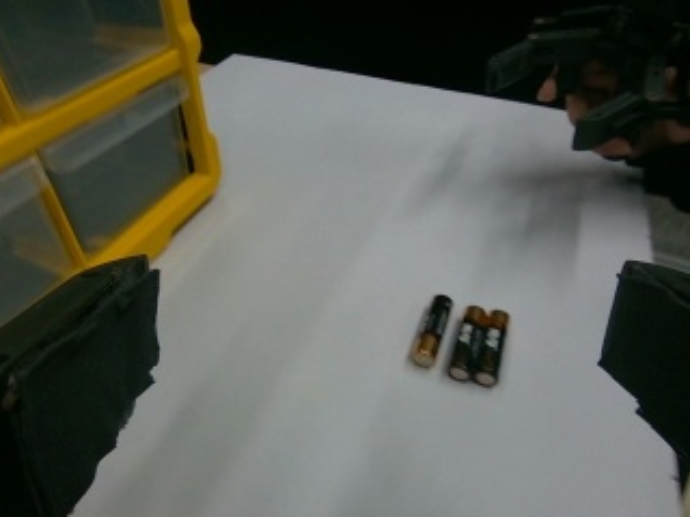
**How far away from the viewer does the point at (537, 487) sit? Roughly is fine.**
9 inches

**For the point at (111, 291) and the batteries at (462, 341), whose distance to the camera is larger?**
the batteries at (462, 341)

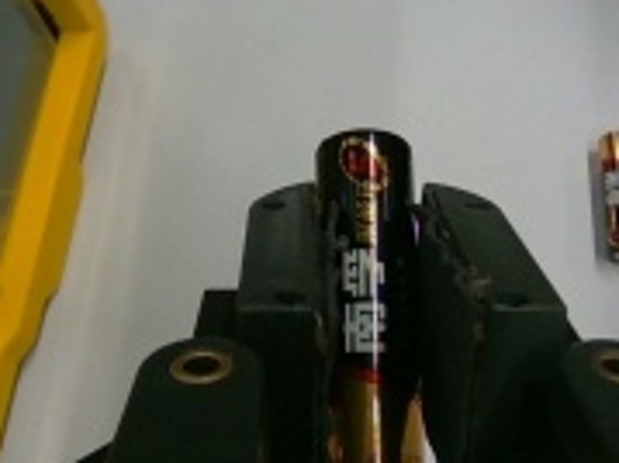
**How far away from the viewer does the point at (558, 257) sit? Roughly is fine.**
11 inches

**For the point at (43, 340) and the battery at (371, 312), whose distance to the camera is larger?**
the point at (43, 340)

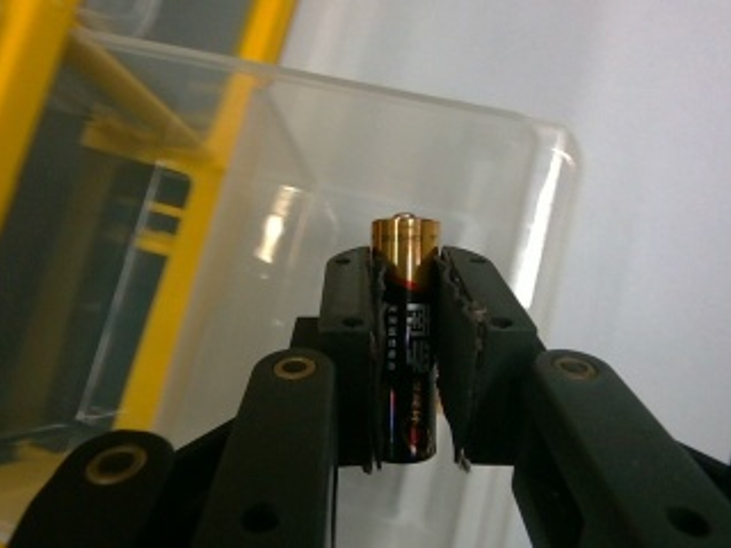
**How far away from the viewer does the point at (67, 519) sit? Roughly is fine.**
2 inches

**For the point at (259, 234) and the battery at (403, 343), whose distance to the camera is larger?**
the point at (259, 234)

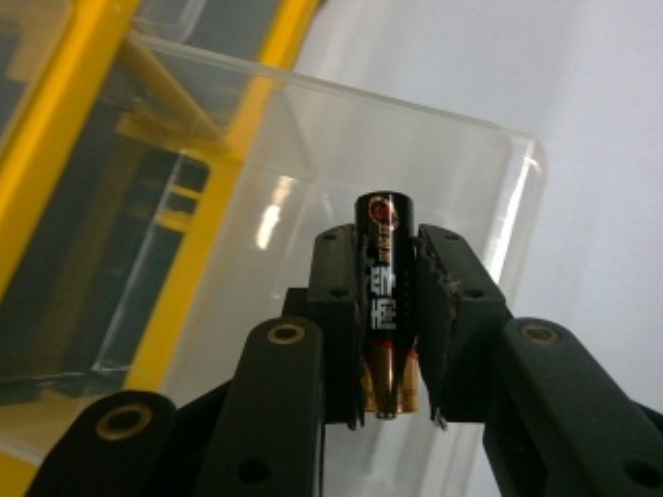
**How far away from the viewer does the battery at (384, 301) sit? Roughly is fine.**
4 inches

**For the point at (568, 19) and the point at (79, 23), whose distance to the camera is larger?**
the point at (568, 19)

